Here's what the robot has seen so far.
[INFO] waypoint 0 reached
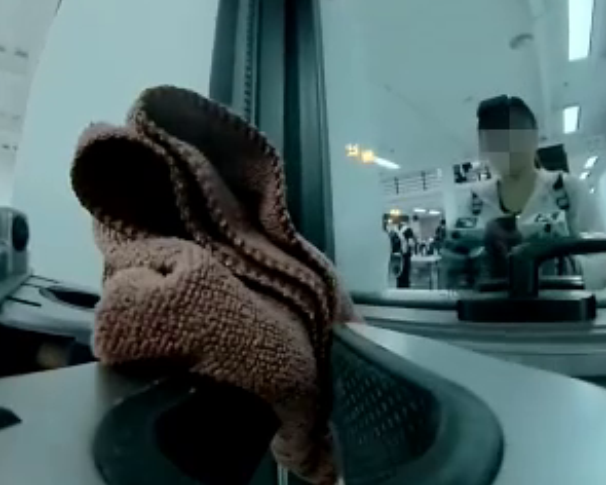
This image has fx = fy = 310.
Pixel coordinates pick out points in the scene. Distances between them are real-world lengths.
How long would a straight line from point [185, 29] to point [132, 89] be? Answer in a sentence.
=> A string stretched from point [185, 29] to point [132, 89] would measure 15 centimetres.
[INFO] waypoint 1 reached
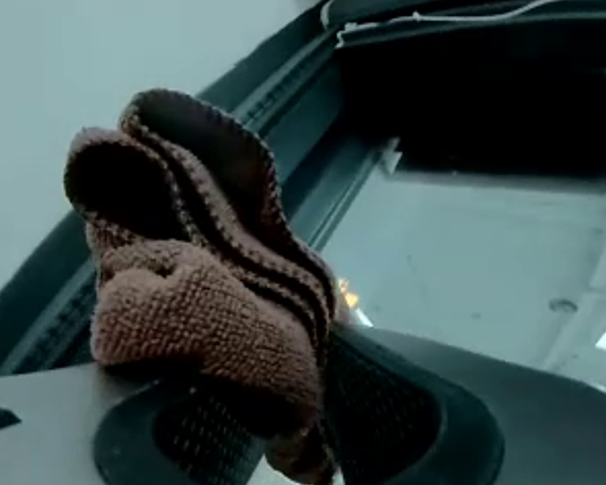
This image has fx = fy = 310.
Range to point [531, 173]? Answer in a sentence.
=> In camera coordinates, point [531, 173] has a depth of 35 centimetres.
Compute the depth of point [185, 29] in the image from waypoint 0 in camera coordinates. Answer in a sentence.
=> The camera is separated from point [185, 29] in the image from waypoint 0 by 39 centimetres.
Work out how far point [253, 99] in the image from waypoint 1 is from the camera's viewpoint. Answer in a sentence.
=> Point [253, 99] in the image from waypoint 1 is at a depth of 29 centimetres.
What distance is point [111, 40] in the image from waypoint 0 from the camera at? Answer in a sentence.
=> Looking through the camera, point [111, 40] in the image from waypoint 0 is about 31 centimetres away.
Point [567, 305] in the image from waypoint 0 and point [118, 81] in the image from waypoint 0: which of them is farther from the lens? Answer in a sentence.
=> Between point [567, 305] in the image from waypoint 0 and point [118, 81] in the image from waypoint 0, the more distant from the lens is point [118, 81] in the image from waypoint 0.
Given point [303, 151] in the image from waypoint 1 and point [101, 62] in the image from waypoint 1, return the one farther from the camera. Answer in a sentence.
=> Between point [303, 151] in the image from waypoint 1 and point [101, 62] in the image from waypoint 1, the one lying at greater depth is point [303, 151] in the image from waypoint 1.
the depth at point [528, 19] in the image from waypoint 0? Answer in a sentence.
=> From where the picture was taken, point [528, 19] in the image from waypoint 0 is about 173 centimetres away.
